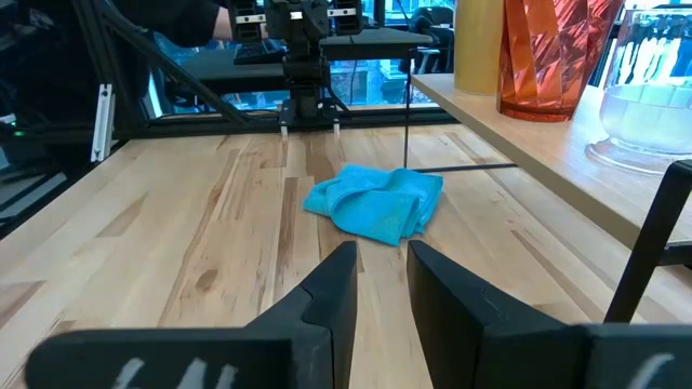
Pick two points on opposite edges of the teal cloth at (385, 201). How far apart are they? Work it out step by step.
Real size ~ 14.6 cm
Opposite edges: (320, 183), (431, 215)
Size in pixels = sqrt((431 - 320)**2 + (215 - 183)**2) = 116 px
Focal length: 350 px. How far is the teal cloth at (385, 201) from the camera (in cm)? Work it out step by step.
Distance = focal length * real size / size in pixels = 350 * 14.6 / 116 = 44.1 cm
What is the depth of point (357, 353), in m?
0.265
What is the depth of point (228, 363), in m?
0.035
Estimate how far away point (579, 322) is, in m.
0.290
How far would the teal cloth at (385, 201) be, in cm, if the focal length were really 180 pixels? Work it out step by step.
Distance = focal length * real size / size in pixels = 180 * 14.6 / 116 = 22.7 cm
